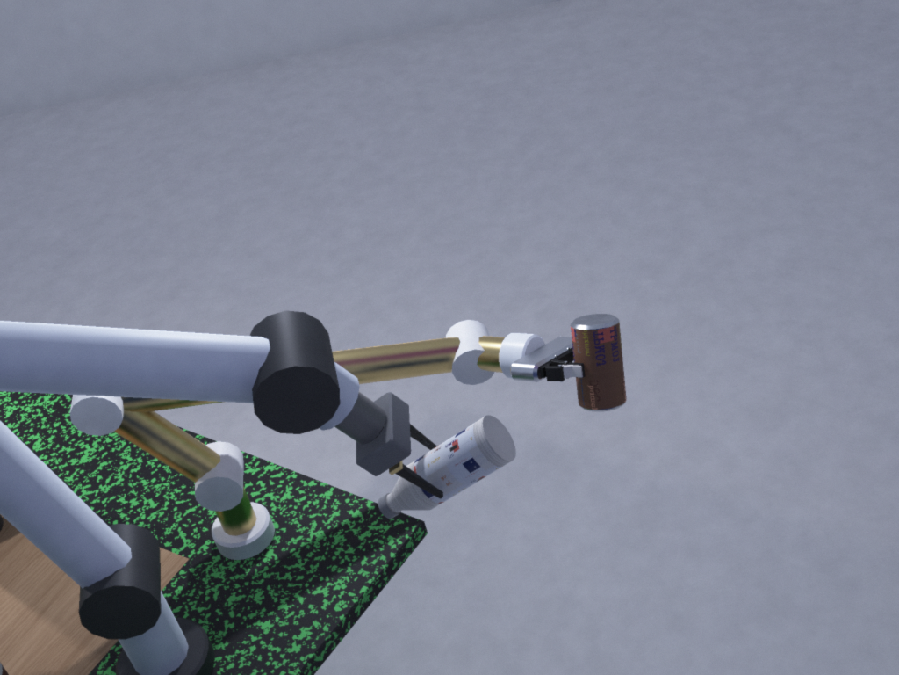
How far away does the bottle at (453, 467) sit from the point where this was shot?
about 1.47 metres
Distance, the bottle at (453, 467) to the point at (465, 351)?
about 0.31 metres
Estimate the camera's range to the point at (435, 472).
about 1.49 metres
What is the direct line distance between the point at (465, 310) and the can at (599, 362)?
about 1.67 metres
In terms of distance to the camera, which is greater: the can at (599, 362) or the point at (564, 442)?
the point at (564, 442)
